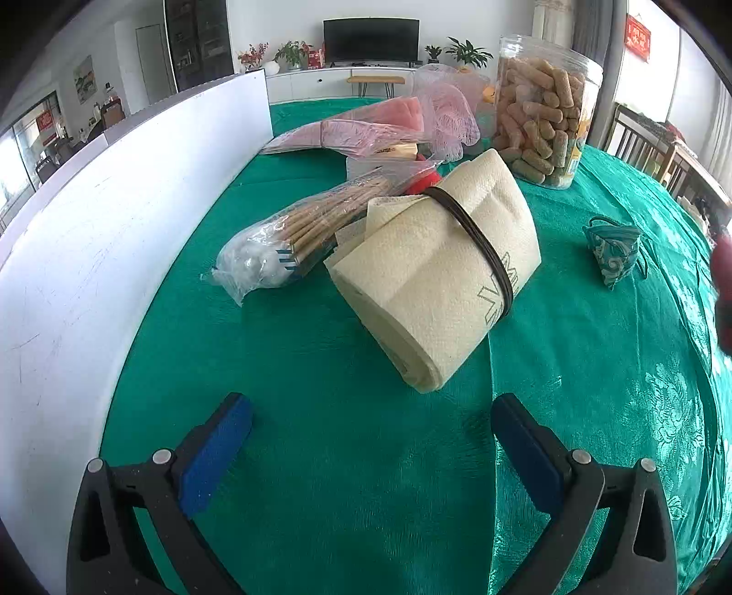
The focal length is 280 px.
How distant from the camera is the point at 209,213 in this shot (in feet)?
0.65

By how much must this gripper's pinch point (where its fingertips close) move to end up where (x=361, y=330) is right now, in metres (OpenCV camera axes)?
(-0.003, -0.027, 0.004)

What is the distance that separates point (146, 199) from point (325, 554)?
21.3 cm

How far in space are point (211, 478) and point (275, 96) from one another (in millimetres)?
3114

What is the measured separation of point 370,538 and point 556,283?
17.4 cm

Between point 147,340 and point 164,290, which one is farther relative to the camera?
point 164,290

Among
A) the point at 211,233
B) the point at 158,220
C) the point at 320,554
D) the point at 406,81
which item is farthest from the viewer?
the point at 406,81

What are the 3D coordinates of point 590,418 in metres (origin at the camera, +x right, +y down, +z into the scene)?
(0.112, 0.052, 0.102)

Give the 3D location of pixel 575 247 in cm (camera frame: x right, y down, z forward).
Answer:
(16.3, -5.2, 17.4)

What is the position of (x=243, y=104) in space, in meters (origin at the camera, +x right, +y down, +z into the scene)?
(-0.130, -0.218, 0.211)

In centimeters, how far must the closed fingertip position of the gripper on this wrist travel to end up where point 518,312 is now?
9.0

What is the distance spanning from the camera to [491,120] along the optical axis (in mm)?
213

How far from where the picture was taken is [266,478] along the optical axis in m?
0.09

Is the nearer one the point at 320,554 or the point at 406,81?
the point at 320,554

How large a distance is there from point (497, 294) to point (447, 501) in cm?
8.6

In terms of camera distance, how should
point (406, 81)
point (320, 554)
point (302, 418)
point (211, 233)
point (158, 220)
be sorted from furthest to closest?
point (406, 81) > point (211, 233) > point (158, 220) > point (302, 418) > point (320, 554)

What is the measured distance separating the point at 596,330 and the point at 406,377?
12.8 centimetres

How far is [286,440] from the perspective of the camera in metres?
0.10

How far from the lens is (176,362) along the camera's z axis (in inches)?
4.83

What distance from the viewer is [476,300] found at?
0.334 ft

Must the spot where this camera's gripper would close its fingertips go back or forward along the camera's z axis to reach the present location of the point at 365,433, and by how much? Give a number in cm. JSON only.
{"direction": "back", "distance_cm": 2.4}

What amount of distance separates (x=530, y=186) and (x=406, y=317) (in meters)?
0.23

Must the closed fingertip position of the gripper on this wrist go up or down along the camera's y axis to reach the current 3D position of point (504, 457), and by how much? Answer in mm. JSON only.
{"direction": "down", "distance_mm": 25}

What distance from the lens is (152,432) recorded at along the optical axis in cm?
10.0

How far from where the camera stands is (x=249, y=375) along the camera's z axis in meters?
0.12

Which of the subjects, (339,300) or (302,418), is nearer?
(302,418)

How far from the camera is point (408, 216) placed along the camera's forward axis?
10.1cm
